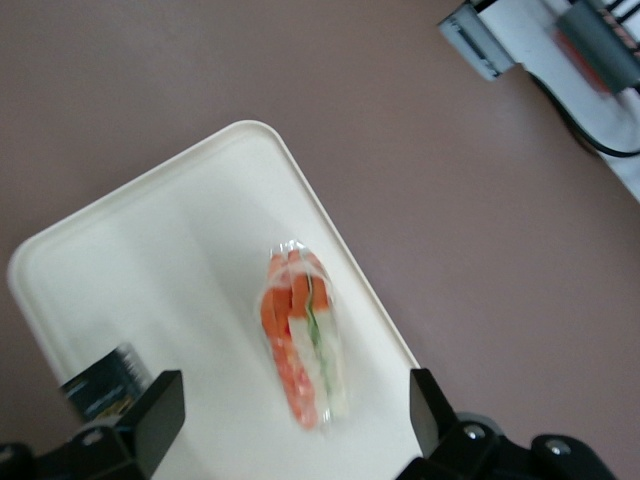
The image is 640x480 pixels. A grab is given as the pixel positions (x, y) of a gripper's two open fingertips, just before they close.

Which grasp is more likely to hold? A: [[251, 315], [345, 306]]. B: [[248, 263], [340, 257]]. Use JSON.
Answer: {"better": "A", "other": "slips"}

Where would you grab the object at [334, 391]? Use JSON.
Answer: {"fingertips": [[250, 342], [353, 323]]}

